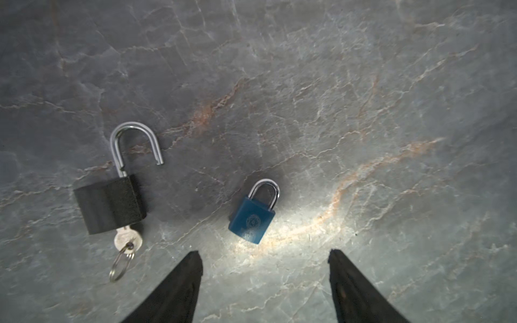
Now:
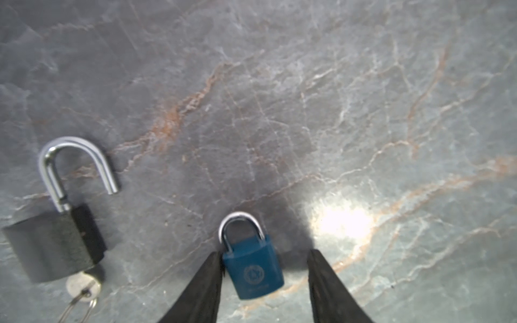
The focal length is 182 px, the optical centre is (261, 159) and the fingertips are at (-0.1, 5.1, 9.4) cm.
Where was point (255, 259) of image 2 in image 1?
[258, 210]
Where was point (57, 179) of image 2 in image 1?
[120, 153]
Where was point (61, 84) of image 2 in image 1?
[129, 85]
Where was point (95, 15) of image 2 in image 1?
[160, 42]
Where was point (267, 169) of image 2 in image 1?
[270, 148]
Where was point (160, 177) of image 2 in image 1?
[195, 153]
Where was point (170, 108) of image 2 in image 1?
[206, 105]
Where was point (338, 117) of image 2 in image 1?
[316, 114]
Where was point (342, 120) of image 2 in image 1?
[318, 116]
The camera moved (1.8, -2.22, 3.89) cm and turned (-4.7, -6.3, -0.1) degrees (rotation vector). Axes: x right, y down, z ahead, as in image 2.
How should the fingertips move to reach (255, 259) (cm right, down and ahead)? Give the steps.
Match in image 1: (258, 210)
Lens distortion: small
Corrected for the turn = (258, 210) rotated by (4.7, 6.3, 0.1) degrees = (278, 194)
Parallax in y = 194 − 259 = -65 px
Pixels from centre = 194 − 159 = 35 px
Depth = (focal length × move down − pixels from centre × move ahead) ÷ parallax = (182 × (-2.22) − 35 × 3.89) ÷ (-65) = (-404.04 − 136.15) ÷ (-65) = -540.19 ÷ (-65) = 8.3 cm
Right of the camera ≈ -0.3 cm
Down from the camera ≈ 4.3 cm
Offset = (right, down, depth) − fingertips = (-0.3, 4.3, 8.3) − (-0.1, 5.1, 9.4) = (-0.2, -0.8, -1.1) cm
Between the fingers? maybe
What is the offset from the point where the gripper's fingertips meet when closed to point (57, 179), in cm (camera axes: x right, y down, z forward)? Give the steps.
Match in image 1: (120, 153)
Lens distortion: small
Corrected for the turn = (120, 153) rotated by (4.7, 6.3, 0.1) degrees = (149, 139)
Parallax in x = 149 − 57 = 92 px
Pixels from centre = 149 − 261 = -112 px
Depth = (focal length × move right − pixels from centre × move ahead) ÷ parallax = (182 × 1.8 − (-112) × 3.89) ÷ 92 = (327.6 − (-435.68)) ÷ 92 = 763.28 ÷ 92 = 8.3 cm
Right of the camera = (x − centre x) × depth ÷ focal length = (57 − 261) × 8.3 ÷ 182 = -9.3 cm
Down from the camera = (y − centre y) × depth ÷ focal length = (179 − 159) × 8.3 ÷ 182 = 0.9 cm
Offset = (right, down, depth) − fingertips = (-9.3, 0.9, 8.3) − (-0.1, 5.1, 9.4) = (-9.2, -4.2, -1.1) cm
Between the fingers? no
